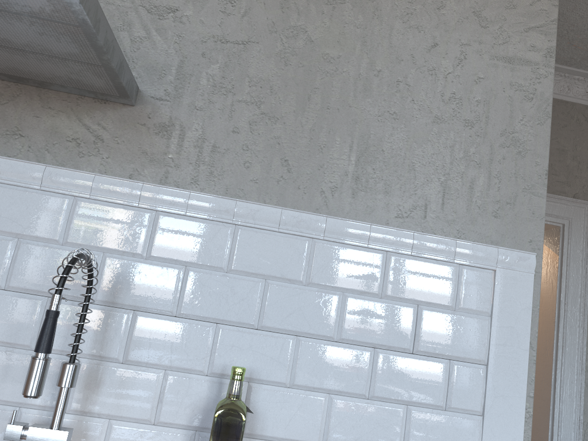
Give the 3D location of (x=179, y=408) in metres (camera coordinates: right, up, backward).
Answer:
(-0.31, -0.42, -1.14)

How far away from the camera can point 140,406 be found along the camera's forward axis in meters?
1.13

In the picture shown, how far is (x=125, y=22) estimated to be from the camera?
133 centimetres

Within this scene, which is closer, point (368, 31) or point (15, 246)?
point (15, 246)

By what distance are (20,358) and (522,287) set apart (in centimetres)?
120

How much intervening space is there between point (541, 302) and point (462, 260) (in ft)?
8.82

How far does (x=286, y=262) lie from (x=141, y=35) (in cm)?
71

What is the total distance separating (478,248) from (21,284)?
1092 mm

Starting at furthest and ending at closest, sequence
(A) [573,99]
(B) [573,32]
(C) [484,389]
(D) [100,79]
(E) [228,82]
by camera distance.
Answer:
(A) [573,99] > (B) [573,32] > (E) [228,82] > (C) [484,389] > (D) [100,79]

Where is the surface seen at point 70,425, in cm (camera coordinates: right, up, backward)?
(-53, -45, -110)

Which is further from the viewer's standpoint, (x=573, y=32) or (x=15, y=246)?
(x=573, y=32)

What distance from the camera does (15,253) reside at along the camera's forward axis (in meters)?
1.15

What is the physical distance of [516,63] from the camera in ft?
4.82

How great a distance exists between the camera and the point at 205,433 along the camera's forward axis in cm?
114

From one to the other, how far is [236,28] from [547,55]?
0.90m

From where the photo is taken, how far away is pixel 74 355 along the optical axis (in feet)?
3.43

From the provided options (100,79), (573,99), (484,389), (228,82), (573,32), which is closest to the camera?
(100,79)

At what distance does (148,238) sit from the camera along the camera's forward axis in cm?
120

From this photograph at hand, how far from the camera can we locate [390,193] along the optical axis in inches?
52.9

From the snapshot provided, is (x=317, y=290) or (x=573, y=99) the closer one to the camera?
(x=317, y=290)

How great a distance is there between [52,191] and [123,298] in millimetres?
303

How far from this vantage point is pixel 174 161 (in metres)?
1.28

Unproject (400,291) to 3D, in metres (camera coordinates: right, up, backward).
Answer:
(0.21, -0.17, -1.25)
